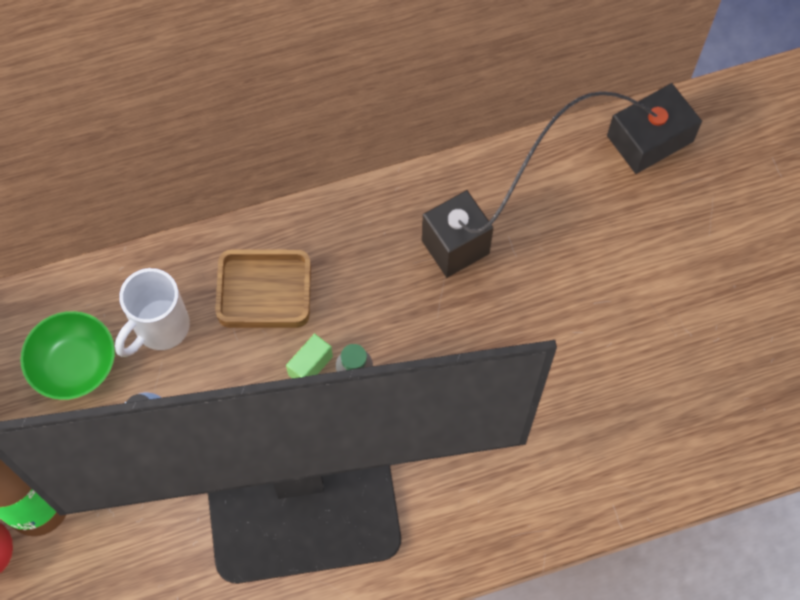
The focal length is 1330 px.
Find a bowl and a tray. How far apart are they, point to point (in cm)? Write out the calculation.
Bowl: pixel (67, 355), depth ≈ 165.7 cm
Tray: pixel (263, 289), depth ≈ 169.2 cm
Gap in the image plane ≈ 25.4 cm
Depth gap = 169.2 - 165.7 = 3.5 cm
Straight-line distance = √(gap in the image plane² + depth gap²) = √(25.4² + 3.5²) = 25.6 cm
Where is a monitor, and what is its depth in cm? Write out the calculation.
Pixel: (285, 453)
Edge pixels: (56, 511), (526, 442)
Apparent span = √((526 - 56)² + (511 - 442)²) = 475 px
Actual span ≈ 51.8 cm
Distance = focal length · actual span / apparent span = 1330 · 51.8 / 475 = 145.0 cm
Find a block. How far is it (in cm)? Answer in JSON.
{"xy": [310, 358], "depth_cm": 161.7}
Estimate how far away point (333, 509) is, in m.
1.579
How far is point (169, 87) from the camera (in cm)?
194.0
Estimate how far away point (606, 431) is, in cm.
162.5
